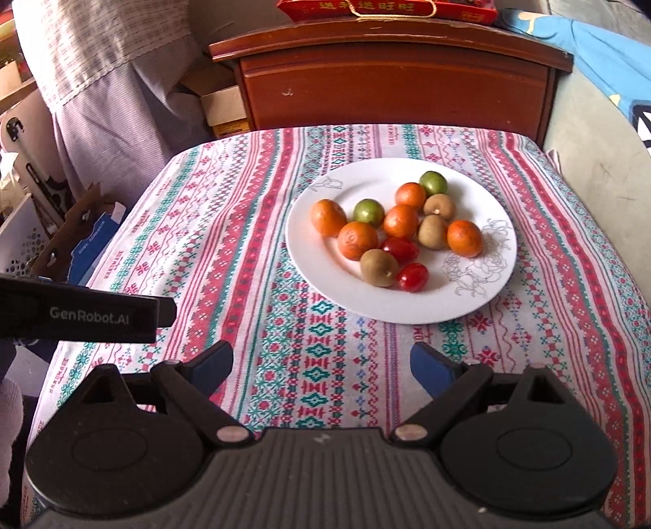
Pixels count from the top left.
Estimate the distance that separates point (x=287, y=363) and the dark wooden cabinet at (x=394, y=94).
35.4 centimetres.
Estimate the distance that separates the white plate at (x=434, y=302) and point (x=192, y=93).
60.4 centimetres.
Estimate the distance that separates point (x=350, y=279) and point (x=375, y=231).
4.3 centimetres.
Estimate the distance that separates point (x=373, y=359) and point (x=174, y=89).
59.6 centimetres.
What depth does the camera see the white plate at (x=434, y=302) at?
20.2 centimetres.
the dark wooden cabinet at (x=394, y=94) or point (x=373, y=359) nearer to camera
Point (x=373, y=359).
